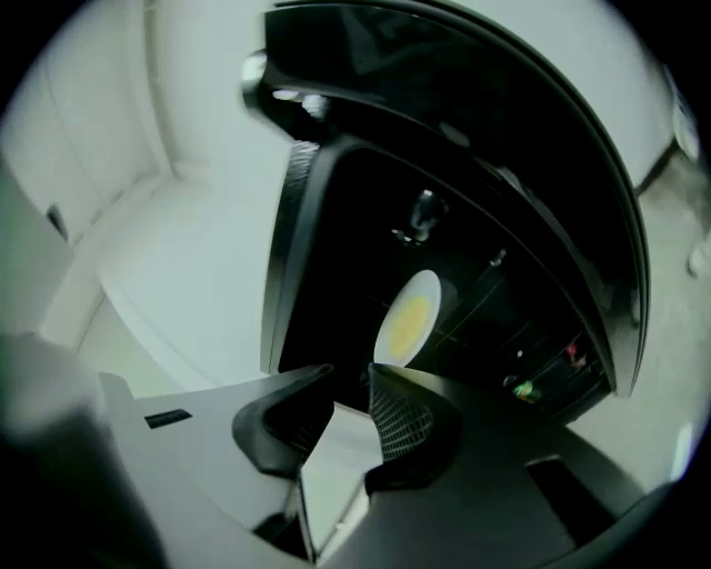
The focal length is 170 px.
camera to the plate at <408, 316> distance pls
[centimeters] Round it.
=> 22 cm.
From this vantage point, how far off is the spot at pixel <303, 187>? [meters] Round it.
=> The camera is 0.10 m from the spot at pixel <303, 187>.
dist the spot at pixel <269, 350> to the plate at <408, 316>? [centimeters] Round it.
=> Best guess: 20 cm.
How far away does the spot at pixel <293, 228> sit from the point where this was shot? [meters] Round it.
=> The camera is 0.12 m from the spot at pixel <293, 228>.
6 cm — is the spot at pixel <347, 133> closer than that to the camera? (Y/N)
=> N
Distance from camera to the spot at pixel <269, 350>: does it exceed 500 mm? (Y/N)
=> N
